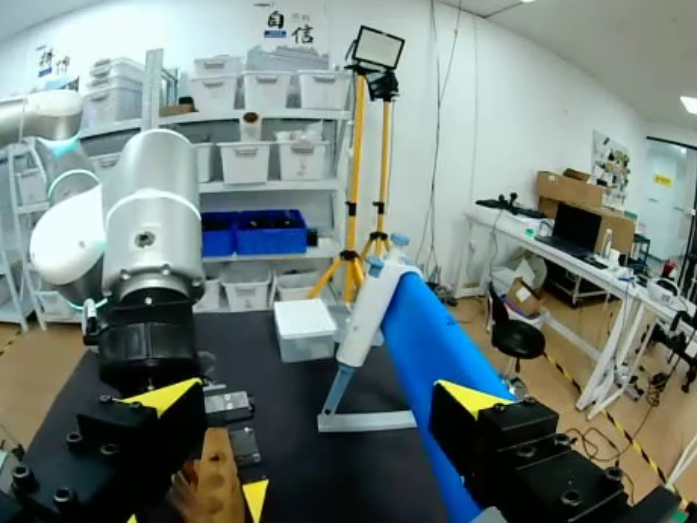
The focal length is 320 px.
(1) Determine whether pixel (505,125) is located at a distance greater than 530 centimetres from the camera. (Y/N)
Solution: N.
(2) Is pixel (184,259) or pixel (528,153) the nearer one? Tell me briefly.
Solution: Pixel (184,259) sits closer.
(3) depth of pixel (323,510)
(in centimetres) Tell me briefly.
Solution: About 29 centimetres.
